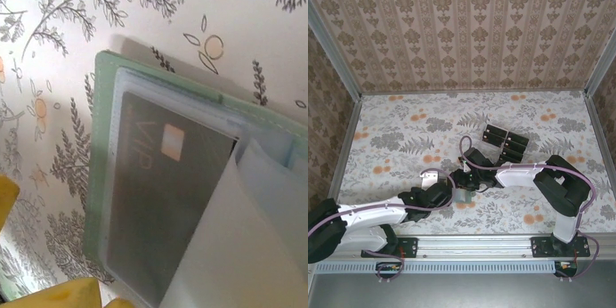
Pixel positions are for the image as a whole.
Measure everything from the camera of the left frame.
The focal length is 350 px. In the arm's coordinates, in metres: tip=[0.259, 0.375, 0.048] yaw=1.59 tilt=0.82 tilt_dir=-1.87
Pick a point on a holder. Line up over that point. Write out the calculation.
Holder: pixel (94, 168)
Where the gripper would land: (246, 249)
Gap right in the picture ≈ -0.076 m
Gap up in the picture ≈ 0.017 m
Picture right, in the arm's axes = (cos(yaw), sin(yaw)) = (cos(1.59), sin(1.59)) = (-0.019, 1.000)
Picture up, in the arm's axes = (-sin(yaw), cos(yaw)) = (-1.000, -0.019)
Move = gap right × picture right + gap up × picture up = -0.076 × (-0.019, 1.000) + 0.017 × (-1.000, -0.019) = (-0.016, -0.076) m
New position = tip + move = (0.259, 0.375) + (-0.016, -0.076) = (0.243, 0.299) m
Distance to move = √((-0.016)² + (-0.076)²) = 0.078 m
Lined up before moving (within 0.02 m)? 0.078 ≥ 0.02, so no
